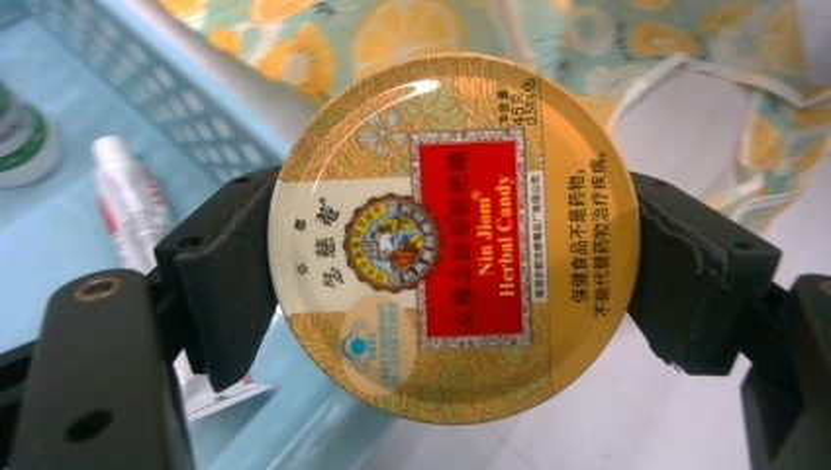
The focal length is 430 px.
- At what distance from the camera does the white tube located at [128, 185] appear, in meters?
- About 0.179 m
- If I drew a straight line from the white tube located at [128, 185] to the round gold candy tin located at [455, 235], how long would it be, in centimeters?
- About 16.9 cm
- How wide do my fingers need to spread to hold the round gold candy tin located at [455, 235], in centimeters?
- About 6.3 cm
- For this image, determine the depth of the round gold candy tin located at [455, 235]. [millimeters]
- About 72 mm
